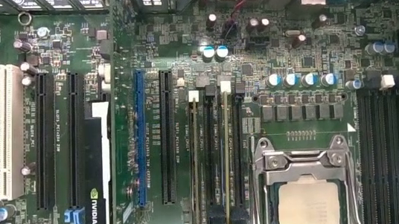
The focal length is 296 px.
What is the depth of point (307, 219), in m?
0.20
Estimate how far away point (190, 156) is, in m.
0.20
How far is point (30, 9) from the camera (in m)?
0.20
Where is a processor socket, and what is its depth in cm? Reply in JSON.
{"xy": [309, 209], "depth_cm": 20.2}
